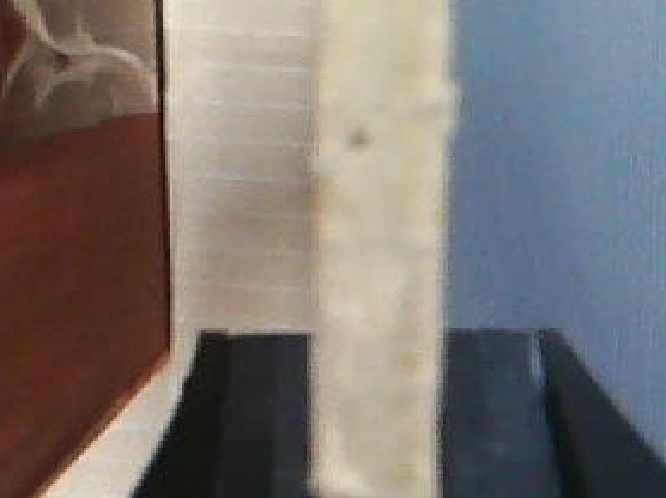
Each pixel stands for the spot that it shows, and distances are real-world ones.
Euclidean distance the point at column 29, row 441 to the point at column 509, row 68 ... 0.204 m
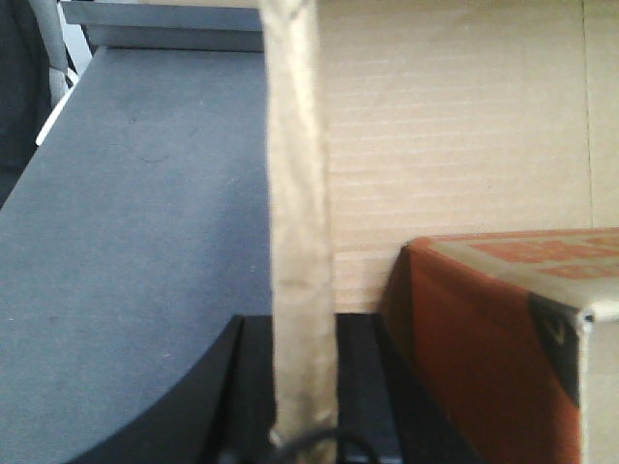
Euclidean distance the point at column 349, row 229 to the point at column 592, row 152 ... 0.140 m
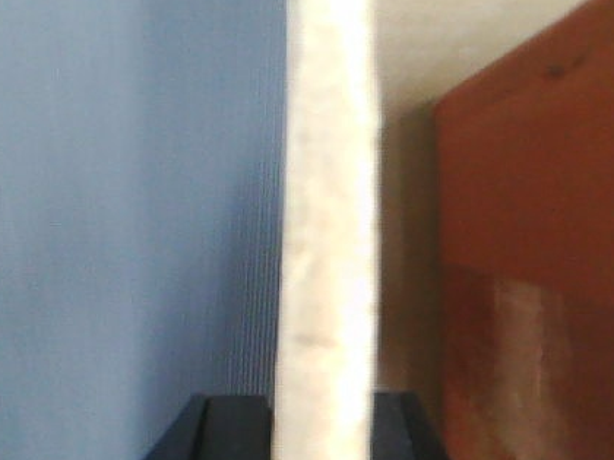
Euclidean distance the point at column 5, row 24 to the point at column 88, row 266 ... 0.120 m
